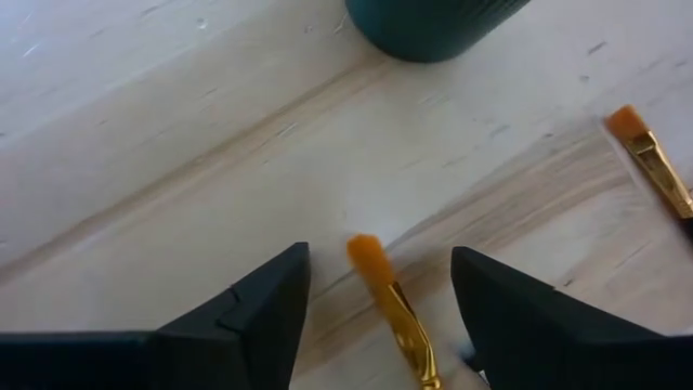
> What do the fingertips have to move, sideways, up/down and forward/back, to reach the small dark green cup near (x=422, y=30)?
(A) 0.010 meters to the right; 0.065 meters down; 0.008 meters forward
(B) 0.010 meters to the right; 0.065 meters up; 0.008 meters forward
(B) 0.010 meters to the right; 0.065 meters up; 0.008 meters forward
> Is the separation between the orange-tipped brush near (x=366, y=252) and the tool tip below 0.02 meters?
(A) No
(B) Yes
(B) Yes
